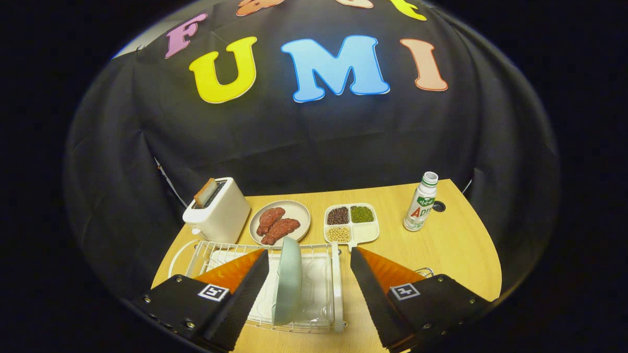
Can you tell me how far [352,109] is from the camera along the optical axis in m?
0.55

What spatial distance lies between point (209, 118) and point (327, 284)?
0.74 metres

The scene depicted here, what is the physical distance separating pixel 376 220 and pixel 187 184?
2.935ft

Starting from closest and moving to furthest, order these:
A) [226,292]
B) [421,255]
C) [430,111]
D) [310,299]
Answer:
1. [226,292]
2. [310,299]
3. [421,255]
4. [430,111]

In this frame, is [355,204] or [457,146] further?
[457,146]

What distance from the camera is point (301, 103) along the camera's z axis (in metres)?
0.54

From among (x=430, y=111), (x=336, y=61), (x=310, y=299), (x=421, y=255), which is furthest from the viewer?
(x=430, y=111)

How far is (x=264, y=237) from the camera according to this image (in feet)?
1.45

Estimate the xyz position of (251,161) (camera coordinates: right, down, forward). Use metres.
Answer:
(-0.256, -0.074, 0.669)

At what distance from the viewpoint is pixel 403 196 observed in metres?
0.55

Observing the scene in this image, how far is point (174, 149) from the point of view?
597mm

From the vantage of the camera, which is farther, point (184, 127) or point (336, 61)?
point (184, 127)

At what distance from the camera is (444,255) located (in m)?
0.30

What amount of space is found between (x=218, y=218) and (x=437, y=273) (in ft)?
1.94

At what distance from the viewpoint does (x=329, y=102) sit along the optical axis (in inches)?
21.24

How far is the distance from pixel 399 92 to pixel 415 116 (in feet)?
0.41

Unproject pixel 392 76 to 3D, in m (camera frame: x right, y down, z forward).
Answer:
(0.281, -0.414, 0.461)

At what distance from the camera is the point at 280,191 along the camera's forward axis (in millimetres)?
757

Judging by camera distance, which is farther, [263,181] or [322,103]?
[263,181]

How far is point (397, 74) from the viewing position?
17.85 inches

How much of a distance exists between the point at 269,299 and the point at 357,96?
73.1 cm

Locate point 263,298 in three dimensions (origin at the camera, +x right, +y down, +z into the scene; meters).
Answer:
(-0.118, 0.322, 0.282)

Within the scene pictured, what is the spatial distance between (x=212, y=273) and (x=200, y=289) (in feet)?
0.10
